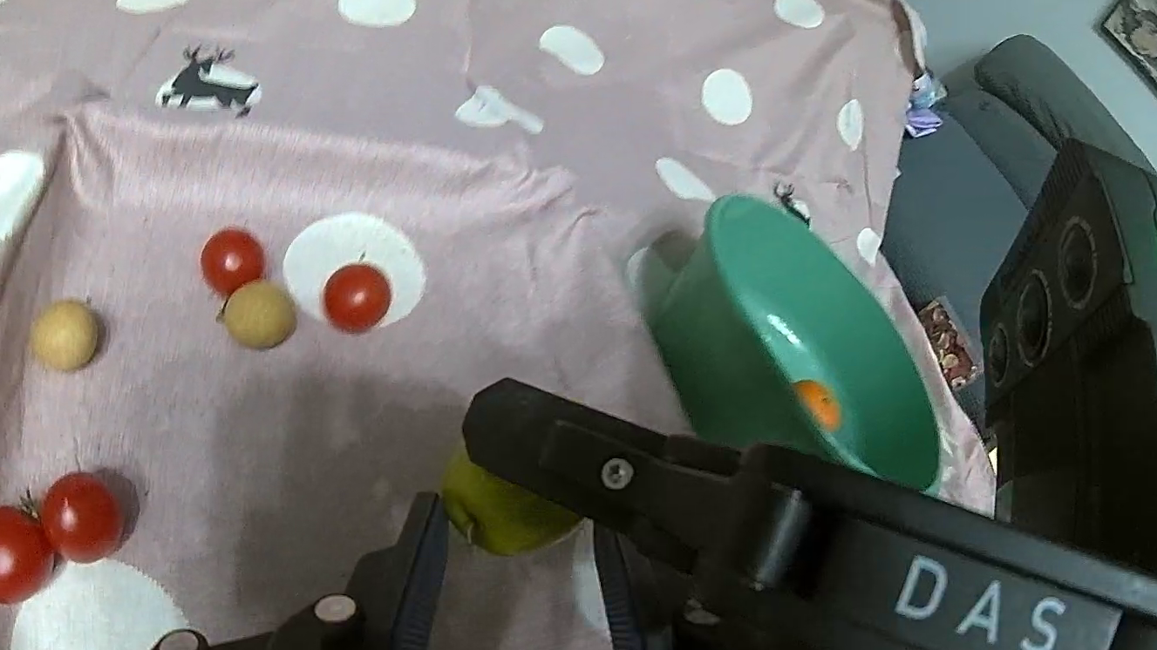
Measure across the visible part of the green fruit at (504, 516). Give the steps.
Real size ≈ 2.7 cm
Opposite edges: (443, 479), (548, 543)
Size in pixels = √((548 - 443)² + (543 - 479)²) = 123 px
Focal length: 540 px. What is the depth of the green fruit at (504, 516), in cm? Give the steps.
Distance from the camera = focal length × real size / size in pixels = 540 × 2.7 / 123 = 11.9 cm
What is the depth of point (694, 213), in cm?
40.2
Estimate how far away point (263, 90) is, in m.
0.27
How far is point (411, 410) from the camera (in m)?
0.20
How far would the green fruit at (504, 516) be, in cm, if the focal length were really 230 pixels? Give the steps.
Distance from the camera = focal length × real size / size in pixels = 230 × 2.7 / 123 = 5.0 cm
